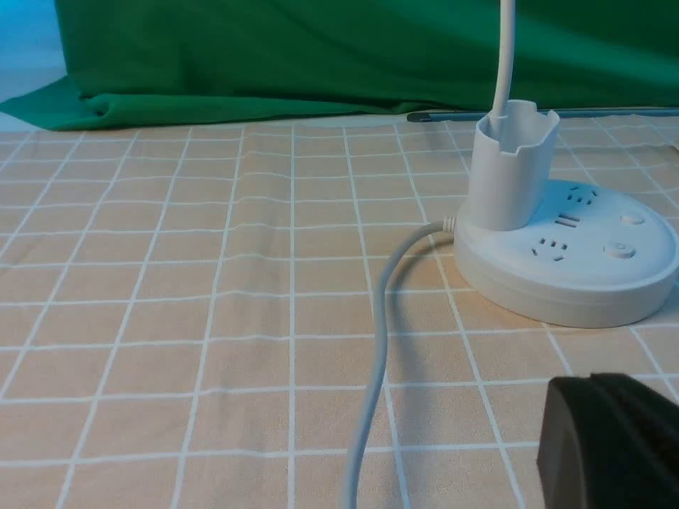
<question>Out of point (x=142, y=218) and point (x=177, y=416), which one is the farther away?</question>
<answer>point (x=142, y=218)</answer>
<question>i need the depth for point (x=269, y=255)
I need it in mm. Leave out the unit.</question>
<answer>416</answer>
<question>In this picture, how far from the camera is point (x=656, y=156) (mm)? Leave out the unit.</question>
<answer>541</answer>
